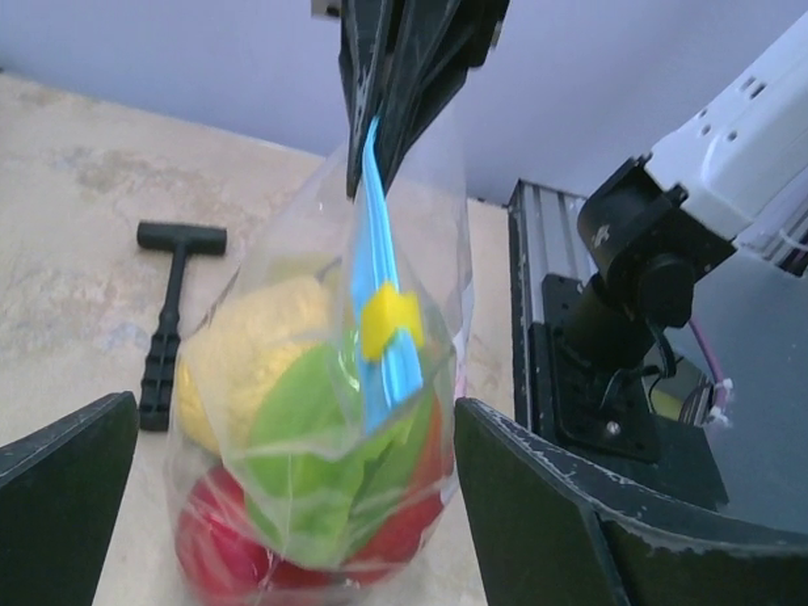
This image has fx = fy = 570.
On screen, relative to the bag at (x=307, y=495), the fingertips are higher.
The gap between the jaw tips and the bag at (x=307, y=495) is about 0.06 meters.
